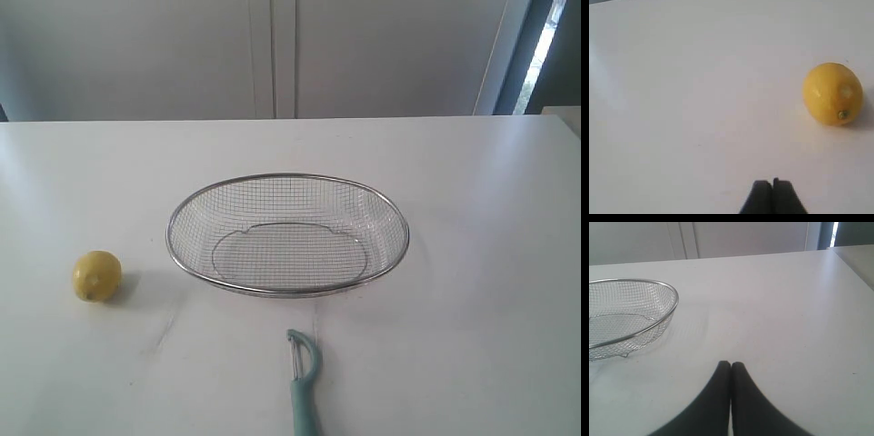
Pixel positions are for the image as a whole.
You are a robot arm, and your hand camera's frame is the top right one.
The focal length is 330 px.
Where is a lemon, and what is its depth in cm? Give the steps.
Location: (834, 93)
Edges: (833, 62), (833, 126)
Size in the image = 126 - 62 = 64 px
Actual size ~ 5.9 cm
Distance from the camera = focal length * actual size / size in the image = 330 * 5.9 / 64 = 30.4 cm
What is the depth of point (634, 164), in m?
0.311
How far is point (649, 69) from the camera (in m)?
0.439
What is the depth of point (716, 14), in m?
0.544
